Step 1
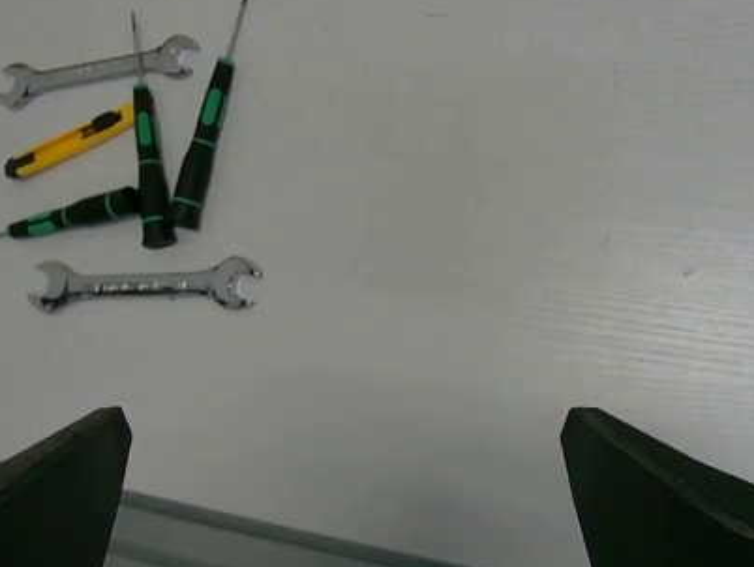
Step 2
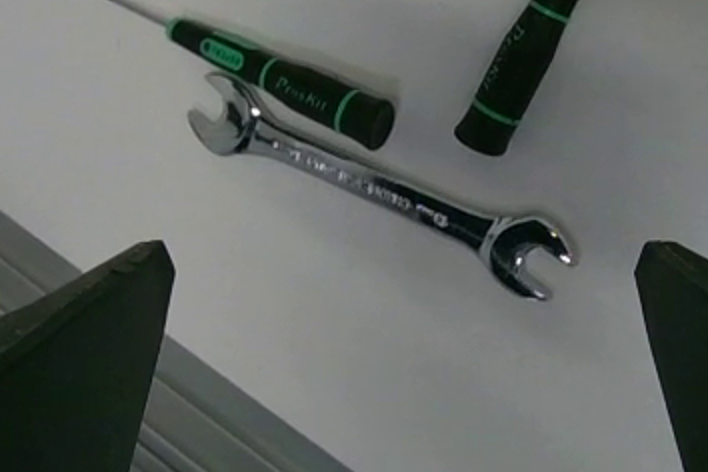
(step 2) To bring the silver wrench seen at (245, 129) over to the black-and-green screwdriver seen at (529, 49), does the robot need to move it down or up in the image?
up
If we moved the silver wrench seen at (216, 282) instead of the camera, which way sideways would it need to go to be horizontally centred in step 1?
right
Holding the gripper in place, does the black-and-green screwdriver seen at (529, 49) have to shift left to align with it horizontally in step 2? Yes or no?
yes
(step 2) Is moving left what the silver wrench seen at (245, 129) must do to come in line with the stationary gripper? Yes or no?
no
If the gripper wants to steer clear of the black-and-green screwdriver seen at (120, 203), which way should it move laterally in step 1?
right
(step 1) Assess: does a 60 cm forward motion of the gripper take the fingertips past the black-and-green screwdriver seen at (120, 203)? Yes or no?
yes
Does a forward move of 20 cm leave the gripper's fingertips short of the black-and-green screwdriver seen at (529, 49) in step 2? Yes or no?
no
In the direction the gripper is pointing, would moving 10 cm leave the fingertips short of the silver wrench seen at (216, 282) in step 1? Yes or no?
yes
